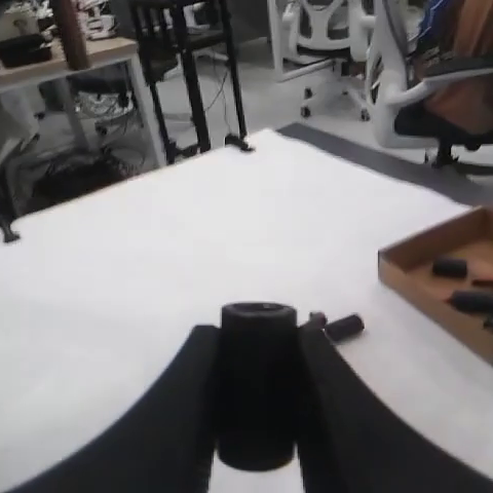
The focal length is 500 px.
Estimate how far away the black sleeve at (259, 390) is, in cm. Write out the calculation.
Actual size ≈ 3.5 cm
Opposite edges: (256, 471), (263, 303)
Size in pixels = √((263 - 256)² + (471 - 303)²) = 168 px
Distance = focal length · actual size / size in pixels = 500 · 3.5 / 168 = 10.4 cm
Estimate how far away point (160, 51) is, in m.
2.33
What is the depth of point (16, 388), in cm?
47.1
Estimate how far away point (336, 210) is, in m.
0.68
